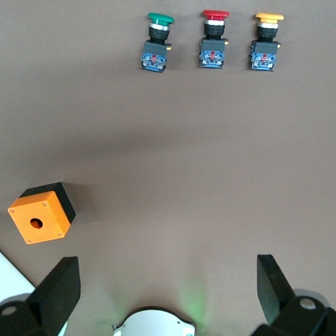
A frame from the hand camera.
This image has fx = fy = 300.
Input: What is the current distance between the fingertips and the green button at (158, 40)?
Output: 0.342 m
